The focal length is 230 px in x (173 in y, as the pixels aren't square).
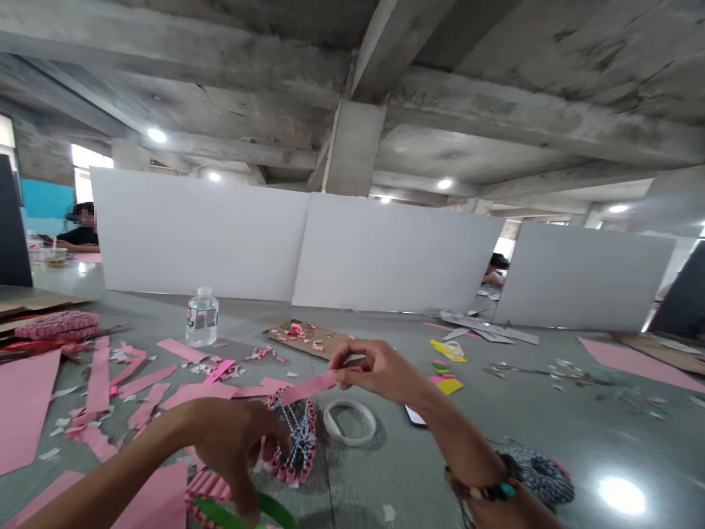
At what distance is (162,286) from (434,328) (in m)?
1.17

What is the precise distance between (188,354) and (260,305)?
0.42m

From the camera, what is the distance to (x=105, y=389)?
0.36m

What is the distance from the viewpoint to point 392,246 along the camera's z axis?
0.99 meters

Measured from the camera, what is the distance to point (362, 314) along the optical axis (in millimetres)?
1026

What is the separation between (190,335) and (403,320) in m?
0.80

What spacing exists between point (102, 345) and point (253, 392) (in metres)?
0.45

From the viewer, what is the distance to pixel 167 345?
53.2 centimetres

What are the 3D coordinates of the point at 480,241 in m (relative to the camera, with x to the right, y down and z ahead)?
(0.534, -0.132, 1.097)

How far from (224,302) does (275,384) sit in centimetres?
59.7

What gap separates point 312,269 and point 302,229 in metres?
0.22

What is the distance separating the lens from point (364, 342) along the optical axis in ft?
0.98

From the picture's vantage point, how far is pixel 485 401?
58.4 cm

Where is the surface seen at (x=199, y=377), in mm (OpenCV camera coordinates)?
(-323, 318, 442)

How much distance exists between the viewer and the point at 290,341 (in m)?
0.65

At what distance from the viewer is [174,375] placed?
43.6cm

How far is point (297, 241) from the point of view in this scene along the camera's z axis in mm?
876

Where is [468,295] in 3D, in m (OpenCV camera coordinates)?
(0.542, 0.195, 1.221)
